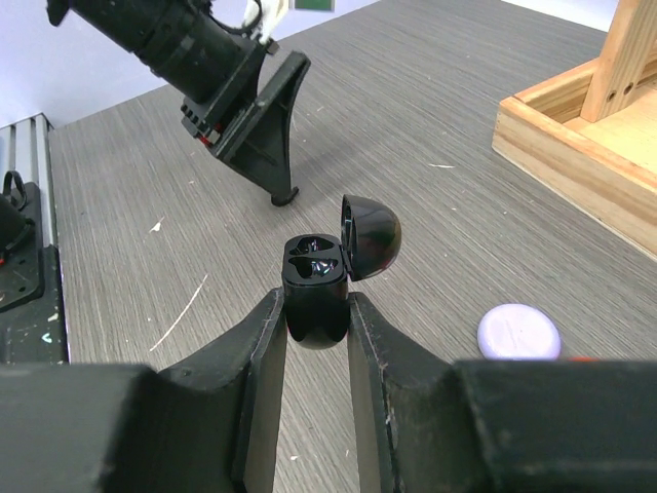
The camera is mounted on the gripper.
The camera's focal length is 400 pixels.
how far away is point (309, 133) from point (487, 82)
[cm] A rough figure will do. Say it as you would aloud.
twenty-two centimetres
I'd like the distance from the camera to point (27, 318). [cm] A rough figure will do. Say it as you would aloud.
thirty-five centimetres
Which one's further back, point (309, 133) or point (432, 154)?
point (309, 133)
